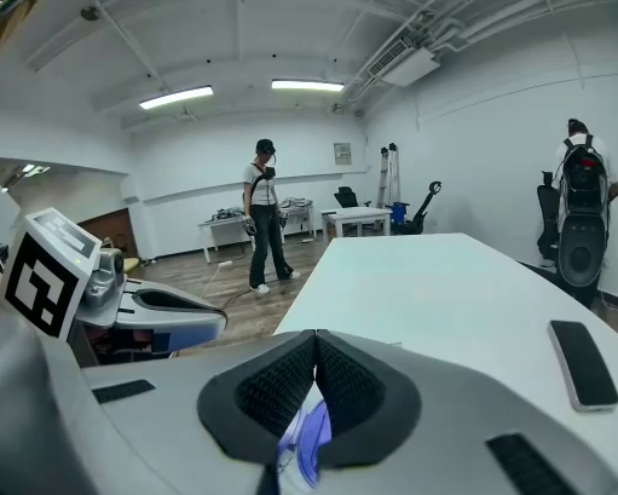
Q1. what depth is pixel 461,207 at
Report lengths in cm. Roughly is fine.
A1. 222 cm

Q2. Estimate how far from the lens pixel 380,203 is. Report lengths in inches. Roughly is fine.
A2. 154 in

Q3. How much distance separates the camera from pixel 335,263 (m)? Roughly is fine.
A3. 0.55 m

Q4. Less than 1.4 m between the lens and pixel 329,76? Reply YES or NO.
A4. NO

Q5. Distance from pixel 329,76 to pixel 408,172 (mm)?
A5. 2438 mm

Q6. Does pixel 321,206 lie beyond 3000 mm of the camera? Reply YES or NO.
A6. YES

